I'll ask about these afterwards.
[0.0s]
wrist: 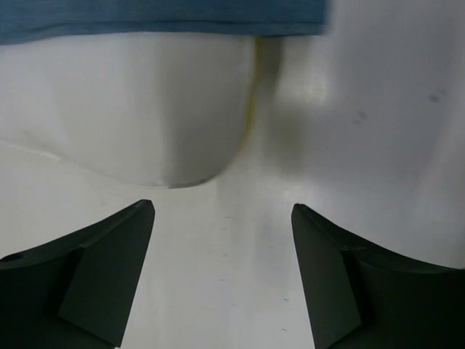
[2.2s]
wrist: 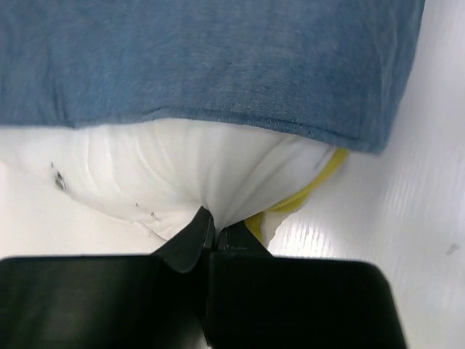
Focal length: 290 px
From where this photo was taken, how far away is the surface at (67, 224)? roughly 13.1 inches
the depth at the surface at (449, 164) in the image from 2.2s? roughly 7.9 inches
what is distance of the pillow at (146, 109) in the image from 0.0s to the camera roughly 5.0 inches
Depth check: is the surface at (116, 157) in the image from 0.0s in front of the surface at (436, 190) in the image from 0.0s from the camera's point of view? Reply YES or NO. YES
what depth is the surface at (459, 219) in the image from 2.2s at roughly 8.0 inches
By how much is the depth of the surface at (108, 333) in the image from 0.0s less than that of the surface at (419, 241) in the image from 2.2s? 4.4 inches
